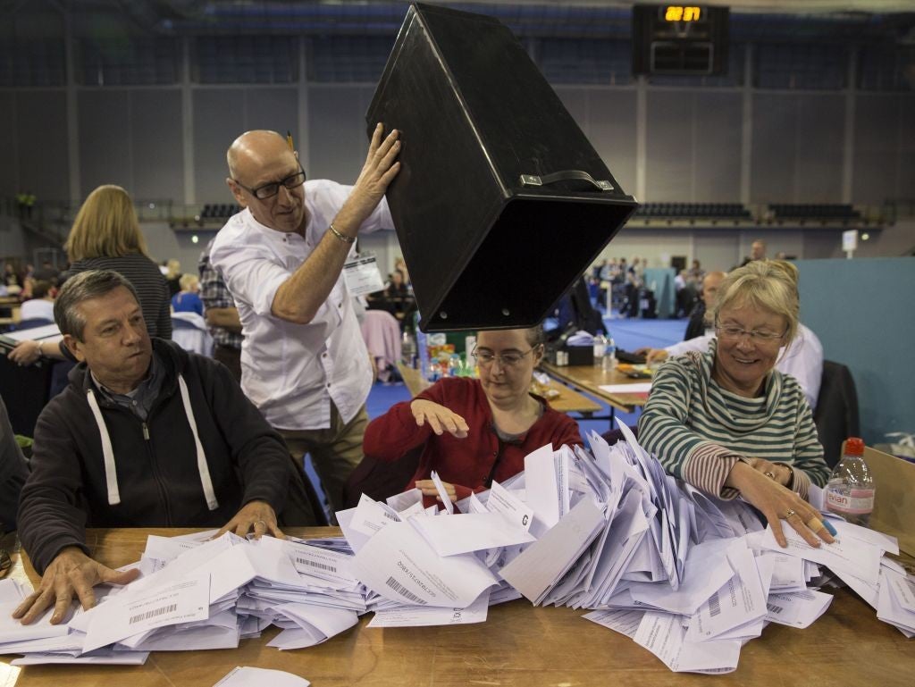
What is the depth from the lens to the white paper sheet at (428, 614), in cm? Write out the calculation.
Edges: (367, 626), (488, 607)
Physical size parallel to the image plane ≈ 18.3 cm
Size in the image = √((488 − 367)² + (626 − 607)²) = 122 px
Focal length ≈ 670 px
Distance = focal length × physical size / size in the image = 670 × 18.3 / 122 = 100.5 cm
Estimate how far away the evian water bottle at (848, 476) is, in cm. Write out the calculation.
Edges: (861, 439), (832, 513)
Physical size parallel to the image plane ≈ 14.9 cm
Size in the image = √((861 − 832)² + (513 − 439)²) = 79 px
Distance = focal length × physical size / size in the image = 670 × 14.9 / 79 = 126.4 cm
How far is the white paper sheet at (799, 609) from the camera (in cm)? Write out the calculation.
Edges: (768, 598), (827, 609)
Physical size parallel to the image plane ≈ 9.2 cm
Size in the image = √((827 − 768)² + (609 − 598)²) = 60 px
Distance = focal length × physical size / size in the image = 670 × 9.2 / 60 = 102.7 cm
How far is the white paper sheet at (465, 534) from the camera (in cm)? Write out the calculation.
Edges: (423, 536), (527, 531)
Physical size parallel to the image plane ≈ 15.9 cm
Size in the image = √((527 − 423)² + (536 − 531)²) = 104 px
Distance = focal length × physical size / size in the image = 670 × 15.9 / 104 = 102.4 cm
